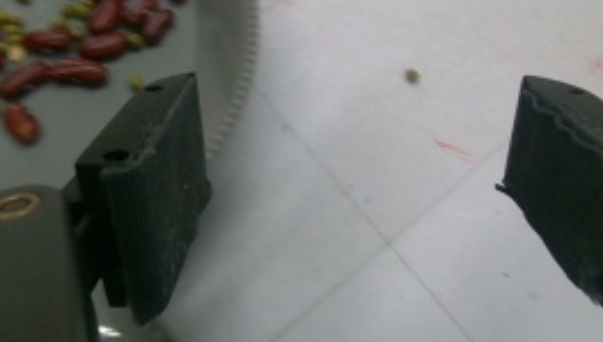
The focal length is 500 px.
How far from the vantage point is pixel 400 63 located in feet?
0.58

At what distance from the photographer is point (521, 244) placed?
15.5cm

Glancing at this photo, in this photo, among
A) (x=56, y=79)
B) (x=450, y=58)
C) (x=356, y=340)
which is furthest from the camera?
(x=450, y=58)

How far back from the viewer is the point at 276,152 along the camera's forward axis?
0.525 ft

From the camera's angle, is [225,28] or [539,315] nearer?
[539,315]

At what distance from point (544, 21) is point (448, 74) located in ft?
0.17

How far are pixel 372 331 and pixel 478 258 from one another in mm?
41

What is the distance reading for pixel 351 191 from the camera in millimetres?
157

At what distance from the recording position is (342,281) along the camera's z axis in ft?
0.48

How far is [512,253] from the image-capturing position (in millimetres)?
154

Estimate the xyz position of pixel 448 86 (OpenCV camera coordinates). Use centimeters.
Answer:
(5.3, -3.1, 17.6)

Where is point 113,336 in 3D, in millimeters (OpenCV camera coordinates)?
(-49, 43, 133)

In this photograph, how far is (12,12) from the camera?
16.9 cm

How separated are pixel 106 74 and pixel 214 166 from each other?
4.6 cm

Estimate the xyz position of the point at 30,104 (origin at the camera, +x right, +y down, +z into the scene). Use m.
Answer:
(-0.083, -0.021, 0.156)

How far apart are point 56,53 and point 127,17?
0.03 m

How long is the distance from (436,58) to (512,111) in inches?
1.31

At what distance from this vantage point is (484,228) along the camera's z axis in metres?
0.16

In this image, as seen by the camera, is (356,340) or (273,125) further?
(273,125)

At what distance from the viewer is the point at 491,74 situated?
180 mm

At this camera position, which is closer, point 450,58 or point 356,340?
point 356,340

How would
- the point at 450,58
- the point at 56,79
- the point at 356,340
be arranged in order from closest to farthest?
the point at 356,340 → the point at 56,79 → the point at 450,58
